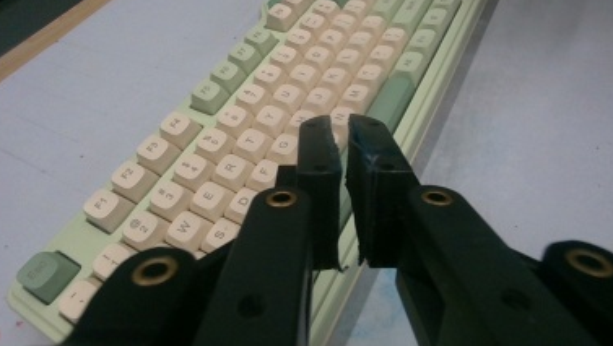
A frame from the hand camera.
distance camera the point at column 526, row 101
(Unit: inches) Digits only. Answer: 8.2
Compare the depth of the point at column 438, row 205 and the point at column 21, row 327. Which is farther? Answer: point at column 21, row 327
Give the depth of the keyboard at pixel column 244, row 121 relative to the camera. (Unit: inches) Digits only. Answer: 7.9
